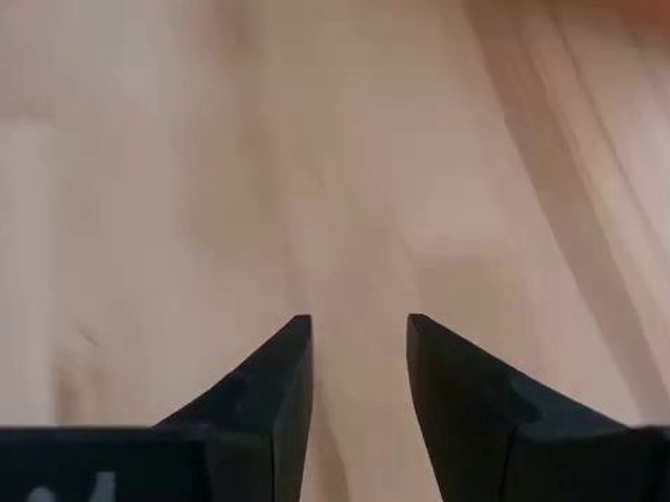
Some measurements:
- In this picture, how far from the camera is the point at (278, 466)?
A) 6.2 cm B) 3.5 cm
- A
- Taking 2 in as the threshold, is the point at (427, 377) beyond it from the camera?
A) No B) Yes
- B
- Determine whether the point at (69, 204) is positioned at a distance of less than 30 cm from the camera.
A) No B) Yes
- B
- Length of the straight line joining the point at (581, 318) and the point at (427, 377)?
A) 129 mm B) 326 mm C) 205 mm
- A
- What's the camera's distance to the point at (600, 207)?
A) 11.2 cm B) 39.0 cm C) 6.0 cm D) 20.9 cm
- D
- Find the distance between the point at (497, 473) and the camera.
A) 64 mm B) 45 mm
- A
